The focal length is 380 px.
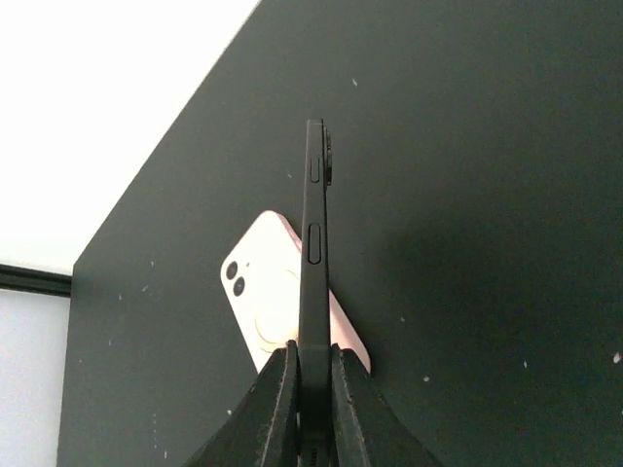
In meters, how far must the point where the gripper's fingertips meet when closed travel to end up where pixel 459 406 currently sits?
0.113

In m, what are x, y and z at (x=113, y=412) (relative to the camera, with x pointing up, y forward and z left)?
(-0.196, 0.421, 0.222)

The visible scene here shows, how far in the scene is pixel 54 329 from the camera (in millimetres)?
652

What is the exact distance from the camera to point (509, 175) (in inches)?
7.30

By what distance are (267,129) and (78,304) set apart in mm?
470

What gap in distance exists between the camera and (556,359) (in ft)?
0.504

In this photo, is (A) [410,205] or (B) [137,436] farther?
(B) [137,436]

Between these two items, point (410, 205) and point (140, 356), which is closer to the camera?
point (410, 205)

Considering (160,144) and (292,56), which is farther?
(160,144)

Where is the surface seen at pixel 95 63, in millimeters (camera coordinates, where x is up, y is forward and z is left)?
(199, 437, 251)

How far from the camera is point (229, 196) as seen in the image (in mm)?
364

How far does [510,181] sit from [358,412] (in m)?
0.159

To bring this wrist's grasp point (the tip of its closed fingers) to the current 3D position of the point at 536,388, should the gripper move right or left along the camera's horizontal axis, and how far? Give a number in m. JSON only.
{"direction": "right", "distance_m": 0.092}

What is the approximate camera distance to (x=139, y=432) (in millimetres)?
371

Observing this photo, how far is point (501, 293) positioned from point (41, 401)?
68.2cm

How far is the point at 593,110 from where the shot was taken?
0.167 metres

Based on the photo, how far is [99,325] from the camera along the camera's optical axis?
518 mm

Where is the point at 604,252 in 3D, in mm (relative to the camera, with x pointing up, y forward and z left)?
(-7, 151, -117)

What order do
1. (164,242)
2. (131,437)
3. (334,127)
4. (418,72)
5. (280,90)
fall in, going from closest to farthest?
(418,72)
(334,127)
(280,90)
(131,437)
(164,242)

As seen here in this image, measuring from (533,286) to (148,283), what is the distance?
1.311 ft

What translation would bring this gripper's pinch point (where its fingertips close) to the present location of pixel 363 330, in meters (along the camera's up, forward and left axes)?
(-0.022, 0.126, -0.029)

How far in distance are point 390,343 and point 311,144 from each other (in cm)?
11.7

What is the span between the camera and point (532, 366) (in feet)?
0.520

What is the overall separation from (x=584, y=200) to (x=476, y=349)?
8.0 centimetres

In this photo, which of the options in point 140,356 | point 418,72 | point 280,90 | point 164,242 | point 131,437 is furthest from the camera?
point 164,242

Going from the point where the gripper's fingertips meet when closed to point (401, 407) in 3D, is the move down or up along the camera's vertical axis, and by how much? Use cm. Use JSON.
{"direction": "down", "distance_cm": 5.4}

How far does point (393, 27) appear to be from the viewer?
0.268m
